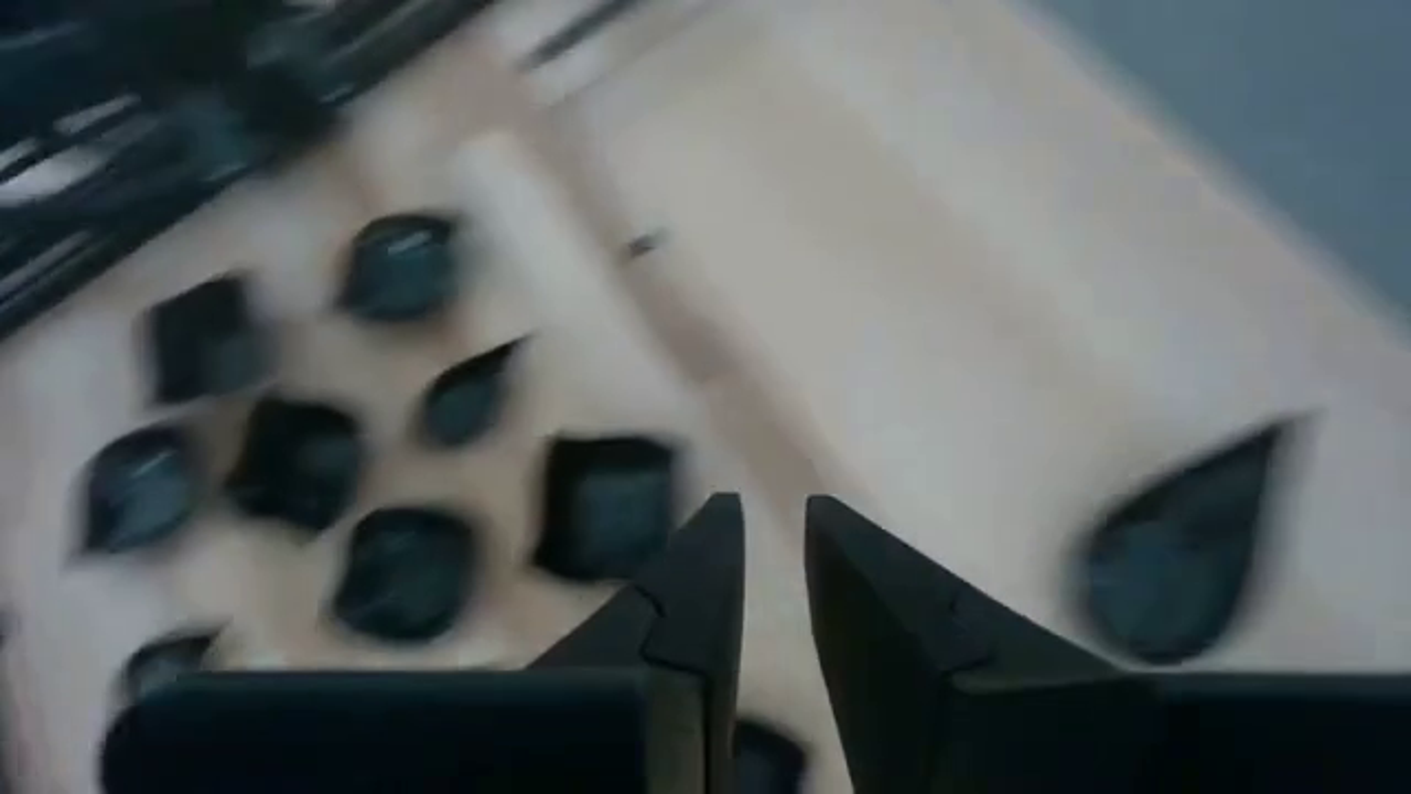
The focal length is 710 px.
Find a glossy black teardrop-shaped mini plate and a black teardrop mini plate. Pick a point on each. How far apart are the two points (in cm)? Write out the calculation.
Glossy black teardrop-shaped mini plate: at (1173, 543), depth ~ 23.3 cm
Black teardrop mini plate: at (408, 565), depth ~ 42.2 cm
Difference across the image ~ 33.5 cm
Depth difference = 42.2 - 23.3 = 18.9 cm
Distance = sqrt(difference across the image**2 + depth difference**2) = sqrt(33.5**2 + 18.9**2) = 38.5 cm
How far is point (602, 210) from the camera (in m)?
0.50
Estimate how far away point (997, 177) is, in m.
0.30
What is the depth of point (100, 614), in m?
0.48
